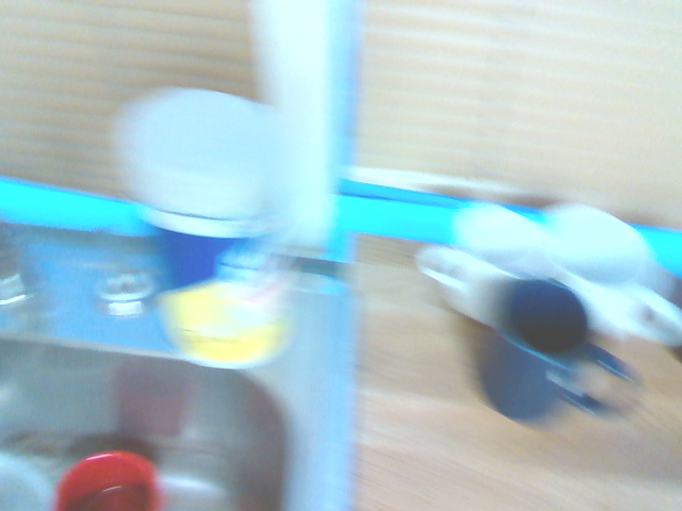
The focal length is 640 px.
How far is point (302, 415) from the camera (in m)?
0.52
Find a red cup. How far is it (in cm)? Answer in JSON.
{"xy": [114, 479], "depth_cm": 61.8}
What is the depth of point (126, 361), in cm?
54.9
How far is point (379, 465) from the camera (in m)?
0.50
